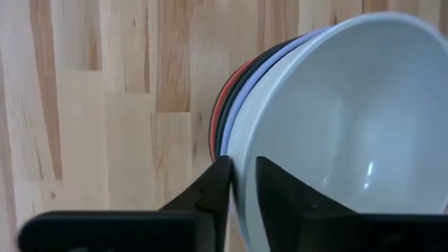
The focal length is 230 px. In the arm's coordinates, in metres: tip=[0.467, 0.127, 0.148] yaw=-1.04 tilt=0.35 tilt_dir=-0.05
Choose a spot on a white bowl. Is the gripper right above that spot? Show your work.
White bowl: at (350, 126)
Where the gripper would land: (246, 167)
Error right in the image ≈ 0.092 m
Error up in the image ≈ 0.017 m
Image right, in the arm's axes = (cos(yaw), sin(yaw)) = (cos(-1.04), sin(-1.04)) = (0.506, -0.862)
Image up, in the arm's axes = (-sin(yaw), cos(yaw)) = (0.862, 0.506)
Move = error right × image right + error up × image up = 0.092 × (0.506, -0.862) + 0.017 × (0.862, 0.506) = (0.061, -0.071) m
New position = tip + move = (0.467, 0.127) + (0.061, -0.071) = (0.528, 0.056) m
Length of the move = √(0.061² + (-0.071)²) = 0.094 m
Lined up (within 0.02 m)? 0.094 ≥ 0.02, so no
